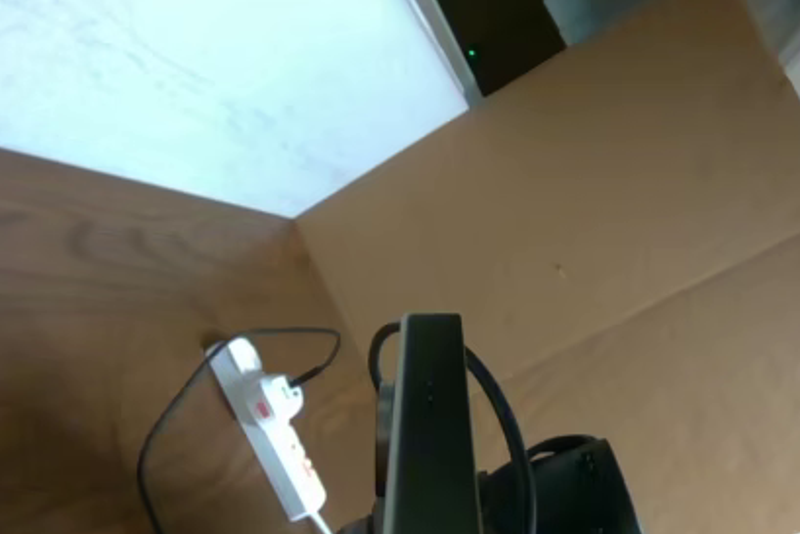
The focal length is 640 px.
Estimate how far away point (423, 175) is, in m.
1.04
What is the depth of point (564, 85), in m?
0.96
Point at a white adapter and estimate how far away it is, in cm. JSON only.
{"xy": [266, 401], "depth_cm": 65.2}
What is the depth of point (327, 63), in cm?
67.2
